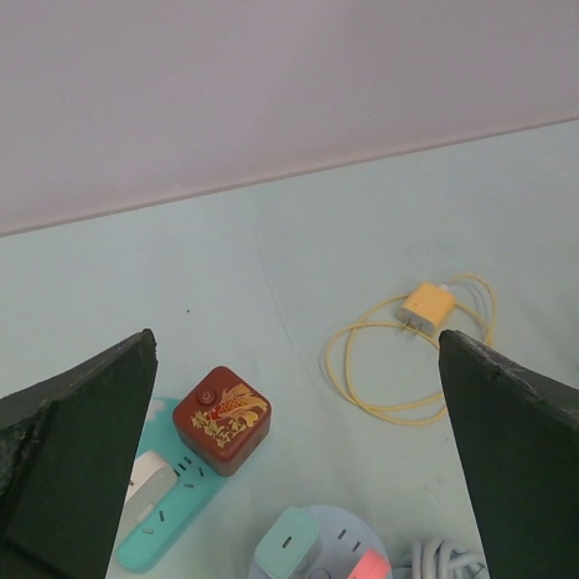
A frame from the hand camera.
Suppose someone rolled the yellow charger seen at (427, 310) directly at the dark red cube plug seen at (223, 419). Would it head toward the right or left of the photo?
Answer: left
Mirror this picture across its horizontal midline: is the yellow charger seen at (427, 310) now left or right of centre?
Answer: right
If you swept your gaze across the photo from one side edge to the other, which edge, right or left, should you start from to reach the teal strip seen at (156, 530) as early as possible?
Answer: left
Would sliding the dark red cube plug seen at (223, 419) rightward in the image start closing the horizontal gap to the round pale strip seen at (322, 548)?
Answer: yes
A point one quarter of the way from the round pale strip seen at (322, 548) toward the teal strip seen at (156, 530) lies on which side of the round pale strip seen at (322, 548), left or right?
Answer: left
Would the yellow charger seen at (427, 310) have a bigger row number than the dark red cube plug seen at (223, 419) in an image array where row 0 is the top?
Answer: no
